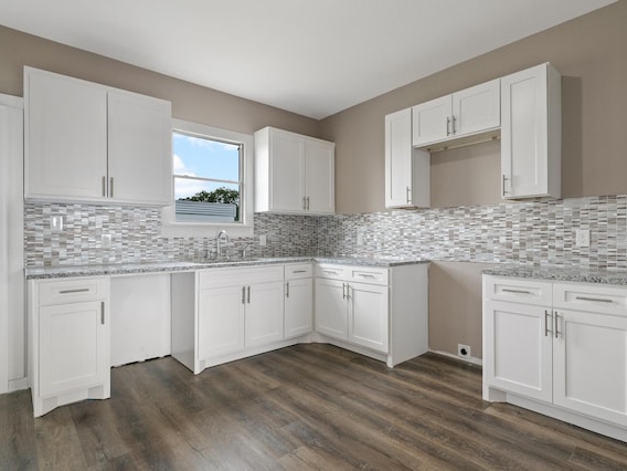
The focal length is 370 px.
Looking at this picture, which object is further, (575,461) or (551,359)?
(551,359)

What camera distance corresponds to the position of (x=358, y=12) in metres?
2.65

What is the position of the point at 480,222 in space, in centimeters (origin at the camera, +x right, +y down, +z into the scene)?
(149, -11, 328)

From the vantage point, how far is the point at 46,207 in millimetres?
2991

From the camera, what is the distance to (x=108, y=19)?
2715 millimetres

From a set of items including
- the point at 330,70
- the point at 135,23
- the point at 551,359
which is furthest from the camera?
the point at 330,70

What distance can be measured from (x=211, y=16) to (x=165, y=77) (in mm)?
1185

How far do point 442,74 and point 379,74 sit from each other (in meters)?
0.60

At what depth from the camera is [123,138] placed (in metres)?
3.07

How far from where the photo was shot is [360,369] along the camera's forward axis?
128 inches

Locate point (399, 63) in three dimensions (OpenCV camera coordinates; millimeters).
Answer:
(792, -1585, 3407)

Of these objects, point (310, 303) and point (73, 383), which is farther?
point (310, 303)

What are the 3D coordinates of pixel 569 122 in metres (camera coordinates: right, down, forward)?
(1.90, -0.84, 2.73)

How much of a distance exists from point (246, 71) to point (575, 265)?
10.7ft

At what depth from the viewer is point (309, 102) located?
14.3 ft

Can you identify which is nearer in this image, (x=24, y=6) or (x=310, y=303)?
(x=24, y=6)

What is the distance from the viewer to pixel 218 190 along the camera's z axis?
4.06 meters

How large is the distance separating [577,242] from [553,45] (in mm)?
1513

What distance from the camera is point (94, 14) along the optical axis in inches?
105

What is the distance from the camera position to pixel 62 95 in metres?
2.79

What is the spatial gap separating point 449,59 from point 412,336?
2563 millimetres

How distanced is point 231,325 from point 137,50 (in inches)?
98.8

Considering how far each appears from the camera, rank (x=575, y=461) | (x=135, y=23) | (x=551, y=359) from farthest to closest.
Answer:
(x=135, y=23) > (x=551, y=359) > (x=575, y=461)
